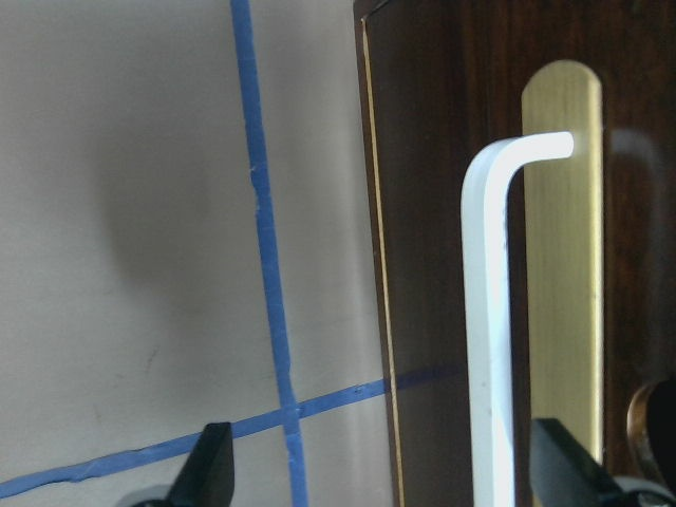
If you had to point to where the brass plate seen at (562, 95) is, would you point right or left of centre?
Right
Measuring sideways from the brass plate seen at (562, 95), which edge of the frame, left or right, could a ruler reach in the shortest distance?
Right
